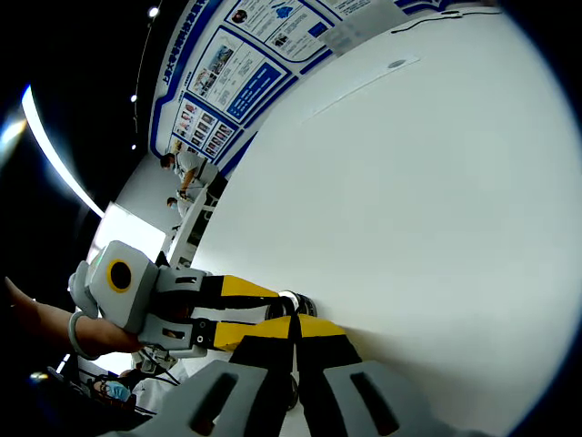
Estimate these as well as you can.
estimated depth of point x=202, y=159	2.2 m
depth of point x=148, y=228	3.5 m
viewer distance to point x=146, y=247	3.4 m
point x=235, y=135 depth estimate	2.7 m
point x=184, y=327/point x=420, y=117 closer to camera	point x=184, y=327
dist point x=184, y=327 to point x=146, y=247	4.6 m
